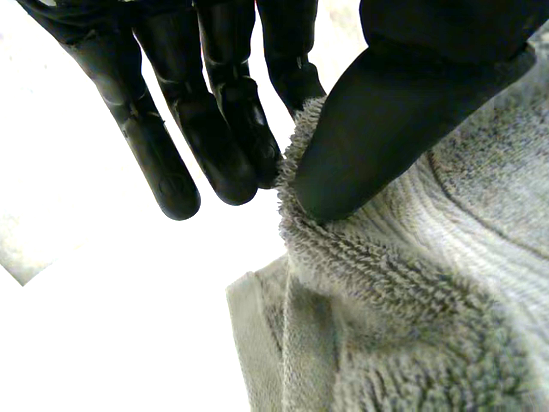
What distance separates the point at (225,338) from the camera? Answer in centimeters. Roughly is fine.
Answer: 16 cm
